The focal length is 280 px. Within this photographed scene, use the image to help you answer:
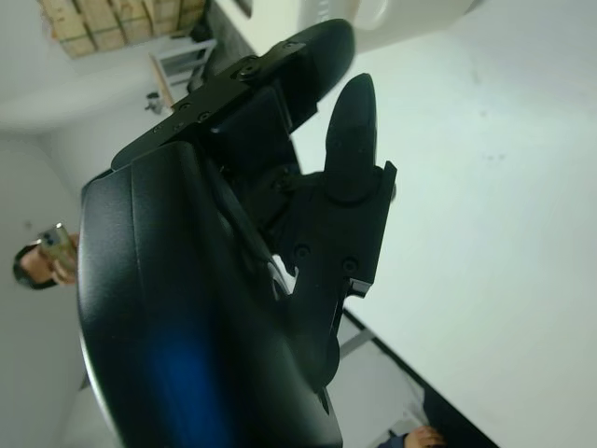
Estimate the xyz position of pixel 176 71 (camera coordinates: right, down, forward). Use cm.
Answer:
(-119.6, -151.9, 289.1)

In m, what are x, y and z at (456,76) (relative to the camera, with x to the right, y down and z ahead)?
(0.148, -0.126, 0.247)

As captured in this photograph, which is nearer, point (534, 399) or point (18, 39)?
point (534, 399)

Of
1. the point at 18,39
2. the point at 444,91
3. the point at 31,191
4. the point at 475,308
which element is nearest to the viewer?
the point at 444,91

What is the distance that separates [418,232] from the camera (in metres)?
0.376

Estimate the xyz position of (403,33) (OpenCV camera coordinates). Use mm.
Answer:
(79, -129, 194)

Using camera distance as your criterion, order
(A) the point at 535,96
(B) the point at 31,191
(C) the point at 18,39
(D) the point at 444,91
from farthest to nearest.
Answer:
(B) the point at 31,191, (C) the point at 18,39, (D) the point at 444,91, (A) the point at 535,96

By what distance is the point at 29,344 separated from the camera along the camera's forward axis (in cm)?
244.2

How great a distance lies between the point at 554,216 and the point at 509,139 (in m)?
0.072

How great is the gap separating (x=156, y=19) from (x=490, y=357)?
10.935ft

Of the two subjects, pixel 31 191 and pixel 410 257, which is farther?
pixel 31 191

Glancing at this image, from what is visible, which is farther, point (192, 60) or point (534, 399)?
point (192, 60)

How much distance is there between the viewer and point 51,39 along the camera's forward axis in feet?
7.938

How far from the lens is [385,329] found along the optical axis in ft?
1.969

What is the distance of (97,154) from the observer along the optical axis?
3.295m

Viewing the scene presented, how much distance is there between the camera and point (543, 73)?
7.52 inches

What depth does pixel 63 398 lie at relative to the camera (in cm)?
262.5

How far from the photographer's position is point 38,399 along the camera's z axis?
2.387m

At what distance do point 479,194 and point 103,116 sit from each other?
3.762 meters

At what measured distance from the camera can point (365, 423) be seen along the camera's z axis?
138.1 centimetres

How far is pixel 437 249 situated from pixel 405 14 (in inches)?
10.75

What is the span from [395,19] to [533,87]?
11.9 cm

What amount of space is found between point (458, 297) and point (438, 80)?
264mm
